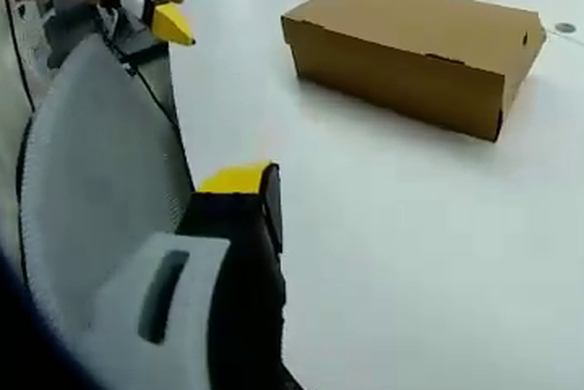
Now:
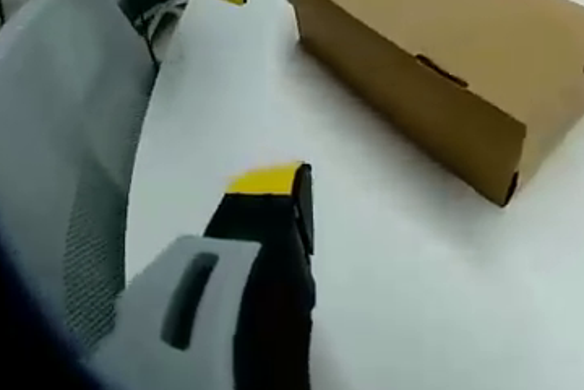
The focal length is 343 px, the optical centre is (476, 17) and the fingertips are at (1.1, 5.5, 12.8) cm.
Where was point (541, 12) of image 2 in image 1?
[487, 17]
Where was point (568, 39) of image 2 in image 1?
[506, 28]
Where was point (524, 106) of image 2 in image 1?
[499, 66]
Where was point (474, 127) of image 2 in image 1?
[467, 90]
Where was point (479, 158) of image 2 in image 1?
[472, 110]
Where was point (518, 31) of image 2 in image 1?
[478, 30]
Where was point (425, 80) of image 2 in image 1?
[432, 69]
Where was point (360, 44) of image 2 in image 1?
[363, 62]
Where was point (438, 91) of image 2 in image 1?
[438, 74]
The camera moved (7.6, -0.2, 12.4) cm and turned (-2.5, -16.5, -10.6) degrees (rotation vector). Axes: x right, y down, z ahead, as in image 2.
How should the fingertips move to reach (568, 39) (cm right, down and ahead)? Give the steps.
Same point in image 1: (506, 28)
Lens distortion: small
Without the rotation = (506, 28) rotated by (2.5, 16.5, 10.6) degrees = (609, 29)
Disparity in x = 609 − 568 = 41 px
Pixels from centre = 609 − 476 = 133 px
Depth = (focal length × move right − pixels from centre × move ahead) ÷ disparity = (343 × 7.6 − 133 × 12.4) ÷ 41 = (2606.8 − 1649.2) ÷ 41 = 957.6 ÷ 41 = 23.4 cm
Right of the camera ≈ 6.5 cm
Down from the camera ≈ 1.6 cm
From the fingertips = (right, down, depth) − fingertips = (6.5, 1.6, 23.4) − (1.1, 5.5, 12.8) = (5.4, -3.9, 10.6) cm
Between the fingers? no
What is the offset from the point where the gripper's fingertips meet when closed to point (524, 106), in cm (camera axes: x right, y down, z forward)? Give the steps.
Same point in image 1: (499, 66)
Lens distortion: small
Without the rotation = (499, 66) rotated by (2.5, 16.5, 10.6) degrees = (593, 66)
Disparity in x = 593 − 524 = 69 px
Pixels from centre = 593 − 476 = 117 px
Depth = (focal length × move right − pixels from centre × move ahead) ÷ disparity = (343 × 7.6 − 117 × 12.4) ÷ 69 = (2606.8 − 1450.8) ÷ 69 = 1156 ÷ 69 = 16.8 cm
Right of the camera = (x − centre x) × depth ÷ focal length = (524 − 476) × 16.8 ÷ 343 = 2.4 cm
Down from the camera = (y − centre y) × depth ÷ focal length = (106 − 17) × 16.8 ÷ 343 = 4.4 cm
From the fingertips = (right, down, depth) − fingertips = (2.4, 4.4, 16.8) − (1.1, 5.5, 12.8) = (1.3, -1.1, 4.0) cm
Between the fingers? no
